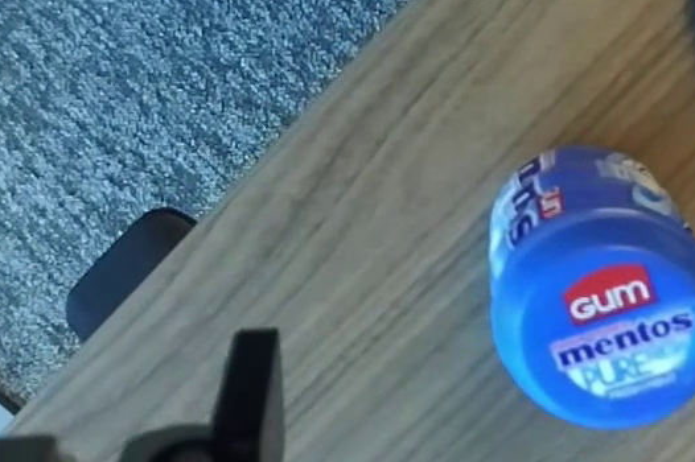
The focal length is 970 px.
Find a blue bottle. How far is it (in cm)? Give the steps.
Position in the image: (613, 285)
Opposite edges: (506, 367), (681, 219)
Span in pixels = sqrt((681 - 506)^2 + (367 - 219)^2) = 229 px
True span: about 5.5 cm
Distance from the camera = focal length * true span / span in pixels = 970 * 5.5 / 229 = 23.3 cm
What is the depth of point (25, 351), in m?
1.211
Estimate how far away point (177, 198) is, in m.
1.126
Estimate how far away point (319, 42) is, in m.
1.048
